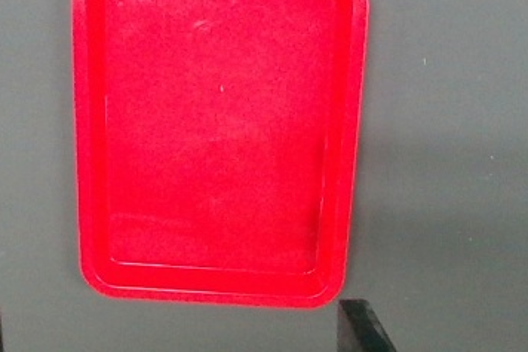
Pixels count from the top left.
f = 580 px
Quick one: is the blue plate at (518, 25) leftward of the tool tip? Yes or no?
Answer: I'd need a view that shows the blue plate, and this one doesn't.
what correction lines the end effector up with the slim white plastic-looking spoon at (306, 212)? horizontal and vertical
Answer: I can't see the slim white plastic-looking spoon here.
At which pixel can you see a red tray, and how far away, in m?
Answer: (218, 137), 0.565 m
